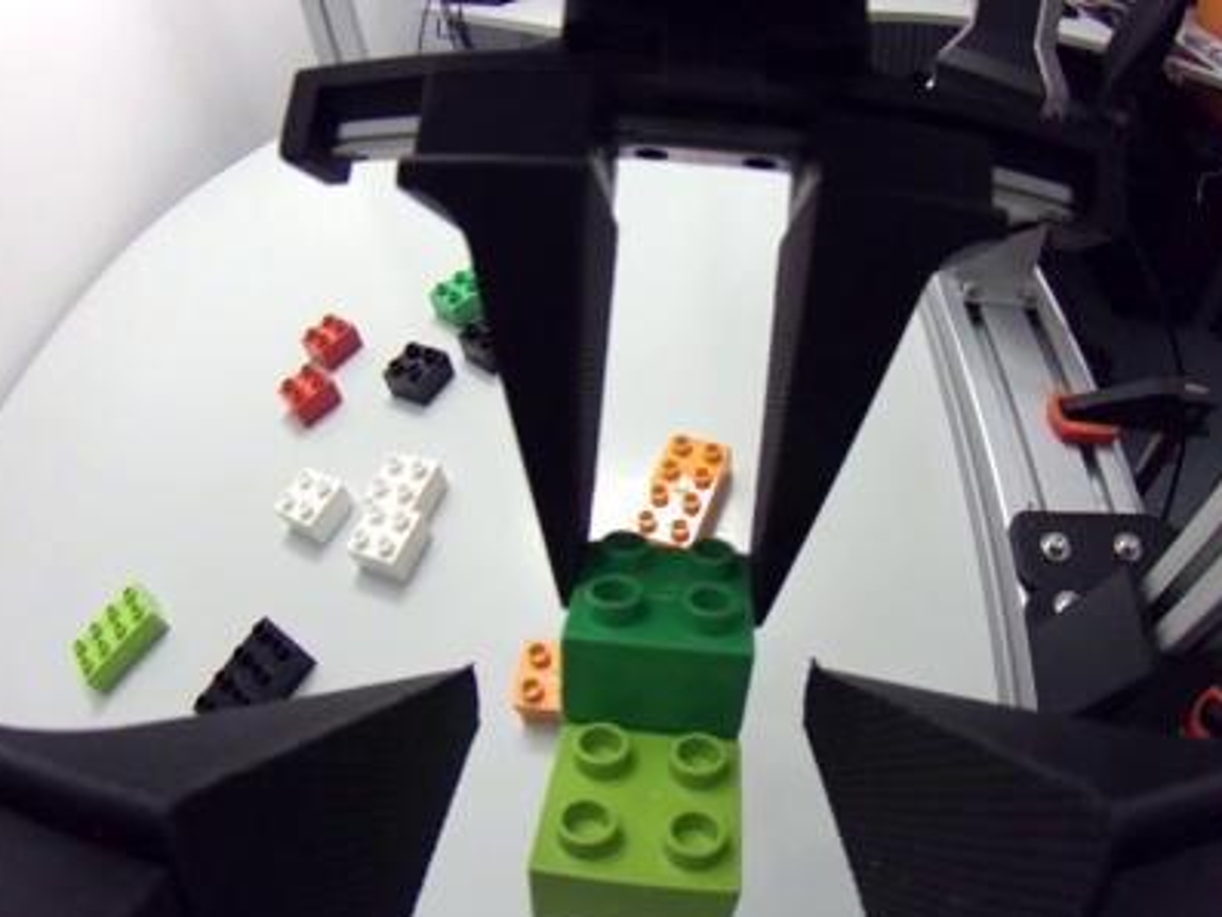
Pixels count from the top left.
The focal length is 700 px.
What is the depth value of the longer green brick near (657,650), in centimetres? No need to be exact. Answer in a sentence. The longer green brick near (657,650) lies at roughly 11 centimetres from the camera.
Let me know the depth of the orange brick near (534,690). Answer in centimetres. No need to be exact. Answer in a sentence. From the viewpoint of this photo, the orange brick near (534,690) is 28 centimetres away.
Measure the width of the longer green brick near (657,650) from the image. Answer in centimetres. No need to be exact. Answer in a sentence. To fit around the longer green brick near (657,650), the fingers should spread 3 centimetres.
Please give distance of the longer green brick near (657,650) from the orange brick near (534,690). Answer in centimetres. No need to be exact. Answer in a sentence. A string stretched from the longer green brick near (657,650) to the orange brick near (534,690) would measure 19 centimetres.
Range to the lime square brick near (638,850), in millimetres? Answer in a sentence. From the lens, the lime square brick near (638,850) is about 94 millimetres away.
